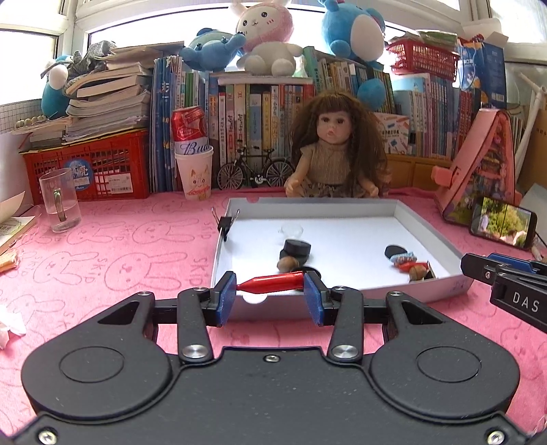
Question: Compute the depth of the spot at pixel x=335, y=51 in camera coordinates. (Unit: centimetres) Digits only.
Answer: 50.3

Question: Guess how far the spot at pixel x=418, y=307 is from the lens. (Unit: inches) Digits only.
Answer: 3.1

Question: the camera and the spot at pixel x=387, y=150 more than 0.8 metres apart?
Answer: No

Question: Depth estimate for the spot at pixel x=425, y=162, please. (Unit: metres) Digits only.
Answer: 0.562

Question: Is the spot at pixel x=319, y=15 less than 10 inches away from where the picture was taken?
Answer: No

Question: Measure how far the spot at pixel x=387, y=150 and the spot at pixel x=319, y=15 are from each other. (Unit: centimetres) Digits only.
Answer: 44.0

